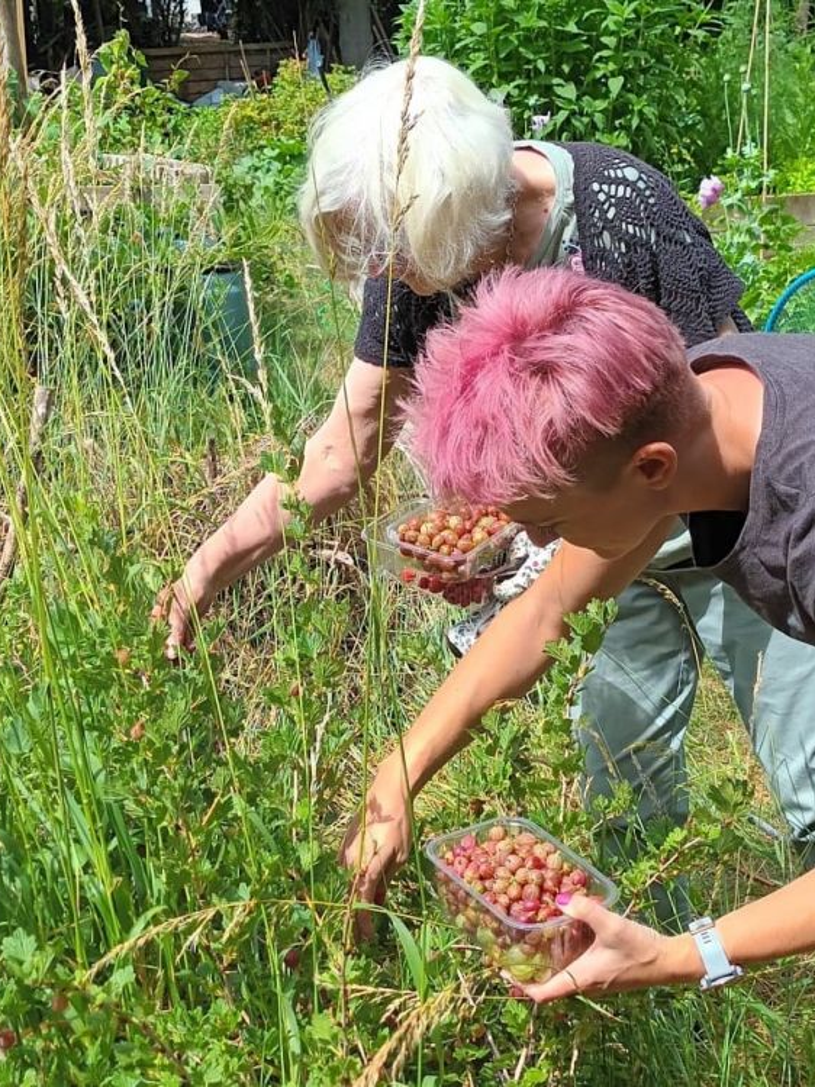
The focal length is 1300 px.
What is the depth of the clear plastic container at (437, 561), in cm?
229.5
